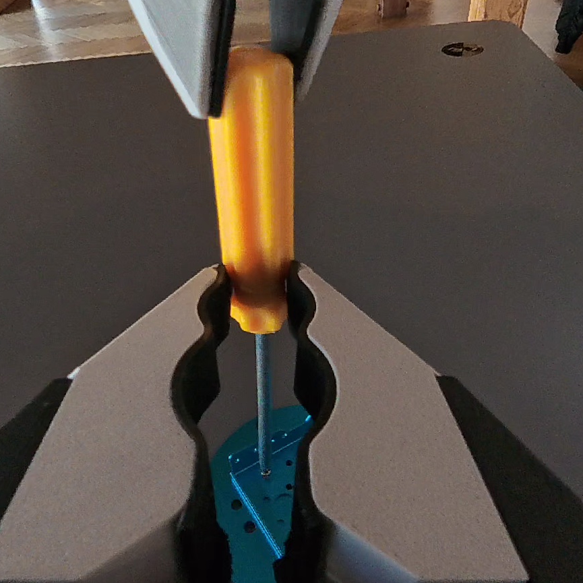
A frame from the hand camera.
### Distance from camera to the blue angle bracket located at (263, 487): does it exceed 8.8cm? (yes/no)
Yes.

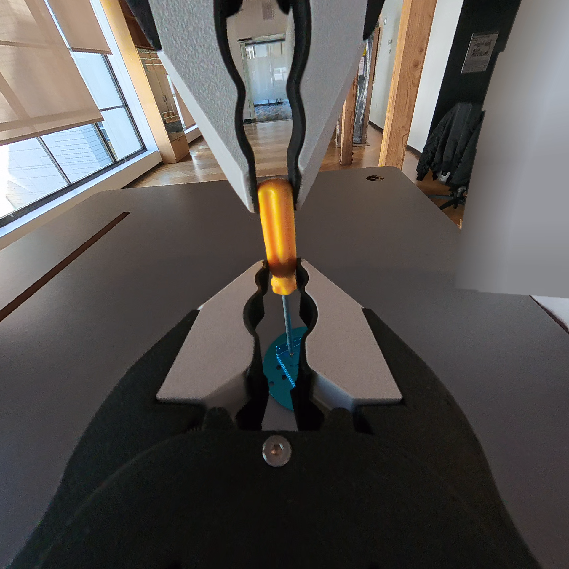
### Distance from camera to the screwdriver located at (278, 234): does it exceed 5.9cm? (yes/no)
Yes.

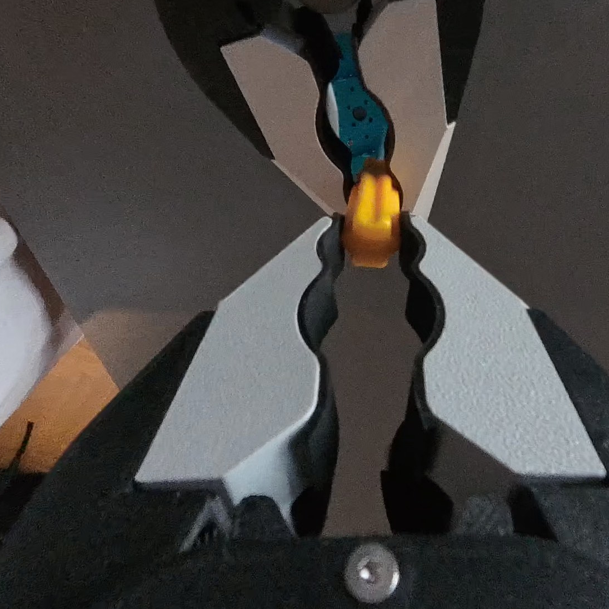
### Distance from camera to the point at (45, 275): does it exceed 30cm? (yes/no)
Yes.

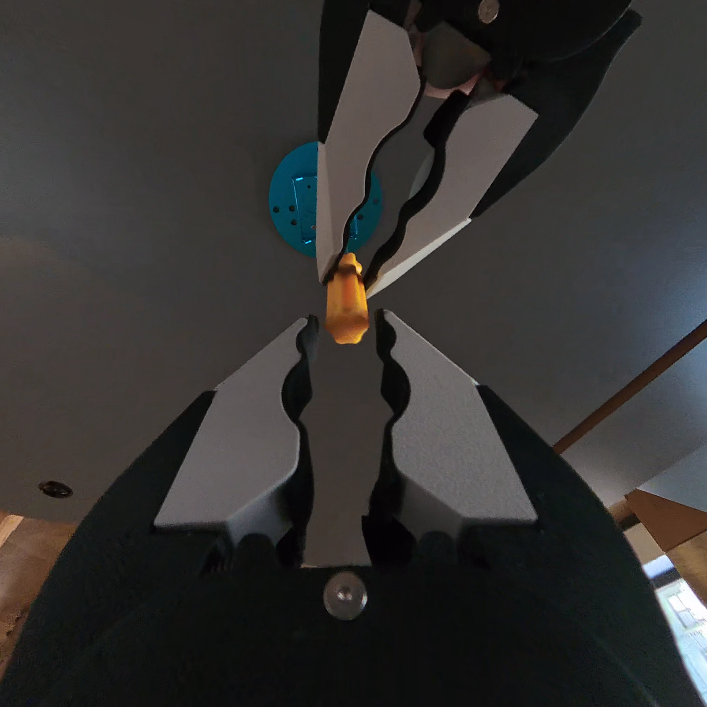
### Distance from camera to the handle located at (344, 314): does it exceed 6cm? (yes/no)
Yes.

